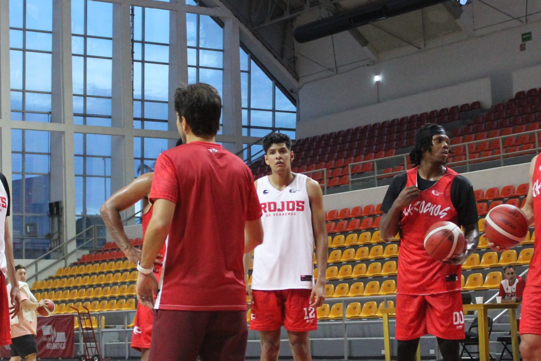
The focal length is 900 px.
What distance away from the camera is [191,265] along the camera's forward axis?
3596 mm

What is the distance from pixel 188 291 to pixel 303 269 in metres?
2.32

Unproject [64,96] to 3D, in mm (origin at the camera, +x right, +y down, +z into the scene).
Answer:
(-6293, -2559, 27372)

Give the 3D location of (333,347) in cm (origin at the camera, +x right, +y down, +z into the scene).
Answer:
(117, 308, 1649)

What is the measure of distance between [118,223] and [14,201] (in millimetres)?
23665

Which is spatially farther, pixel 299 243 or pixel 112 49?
pixel 112 49

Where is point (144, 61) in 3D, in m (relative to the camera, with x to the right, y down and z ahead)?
(-4.17, -3.92, 29.75)

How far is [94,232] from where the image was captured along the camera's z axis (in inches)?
1093

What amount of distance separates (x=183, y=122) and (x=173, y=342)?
92 cm

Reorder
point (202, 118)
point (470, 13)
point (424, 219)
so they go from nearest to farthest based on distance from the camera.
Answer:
1. point (202, 118)
2. point (424, 219)
3. point (470, 13)

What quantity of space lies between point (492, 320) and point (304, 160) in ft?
45.5

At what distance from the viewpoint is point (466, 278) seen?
15913mm

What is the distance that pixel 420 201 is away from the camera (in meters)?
5.69

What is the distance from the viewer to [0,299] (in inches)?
201

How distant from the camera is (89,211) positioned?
28.5 meters

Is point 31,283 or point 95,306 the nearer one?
point 95,306

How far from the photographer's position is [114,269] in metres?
23.7

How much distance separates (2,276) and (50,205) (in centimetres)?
2319

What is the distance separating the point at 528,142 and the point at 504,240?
51.3 feet

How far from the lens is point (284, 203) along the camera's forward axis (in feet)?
19.6

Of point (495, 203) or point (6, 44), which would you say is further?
point (6, 44)

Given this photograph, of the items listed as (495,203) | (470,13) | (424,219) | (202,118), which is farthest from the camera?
(470,13)

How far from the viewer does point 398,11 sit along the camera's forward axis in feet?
81.1
